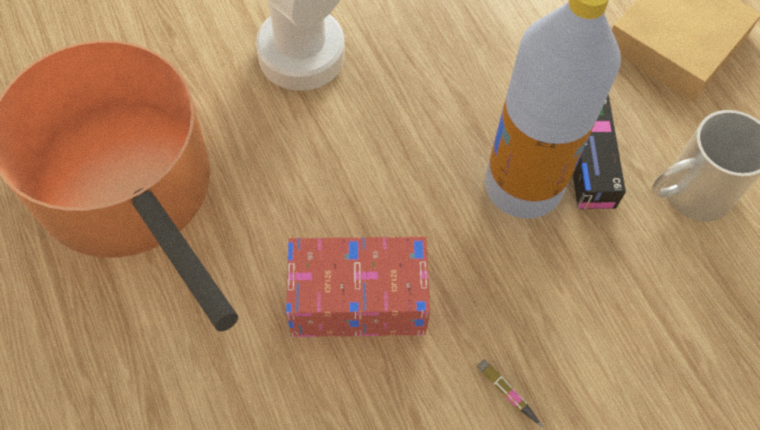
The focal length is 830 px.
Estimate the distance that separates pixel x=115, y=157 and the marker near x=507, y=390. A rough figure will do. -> 20 in
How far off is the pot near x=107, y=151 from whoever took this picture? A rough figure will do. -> 37 in
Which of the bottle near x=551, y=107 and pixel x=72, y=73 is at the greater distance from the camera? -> pixel x=72, y=73
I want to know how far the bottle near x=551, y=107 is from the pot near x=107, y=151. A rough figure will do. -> 20 in
